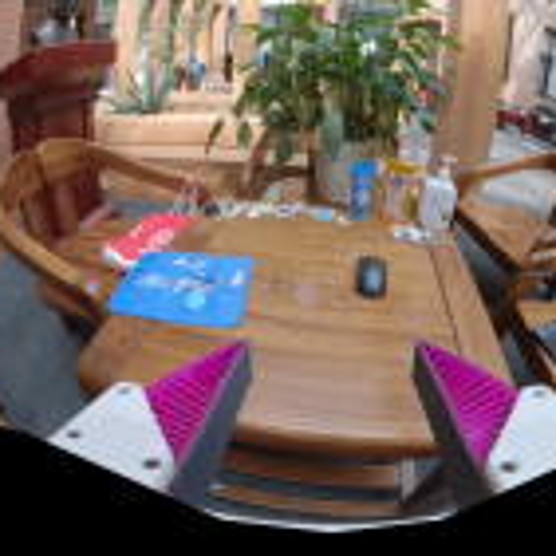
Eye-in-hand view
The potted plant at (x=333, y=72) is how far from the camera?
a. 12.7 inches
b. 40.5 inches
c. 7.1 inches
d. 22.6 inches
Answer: b. 40.5 inches
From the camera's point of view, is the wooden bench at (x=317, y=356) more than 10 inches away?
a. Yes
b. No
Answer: a. Yes
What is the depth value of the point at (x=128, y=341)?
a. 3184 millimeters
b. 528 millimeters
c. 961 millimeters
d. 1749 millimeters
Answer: b. 528 millimeters
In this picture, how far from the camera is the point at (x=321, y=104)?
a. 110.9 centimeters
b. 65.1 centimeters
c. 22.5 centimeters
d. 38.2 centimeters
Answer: a. 110.9 centimeters
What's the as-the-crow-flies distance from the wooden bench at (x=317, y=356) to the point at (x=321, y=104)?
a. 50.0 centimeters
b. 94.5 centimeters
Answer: b. 94.5 centimeters
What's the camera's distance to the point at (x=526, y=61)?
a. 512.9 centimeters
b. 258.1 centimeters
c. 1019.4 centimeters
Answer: a. 512.9 centimeters
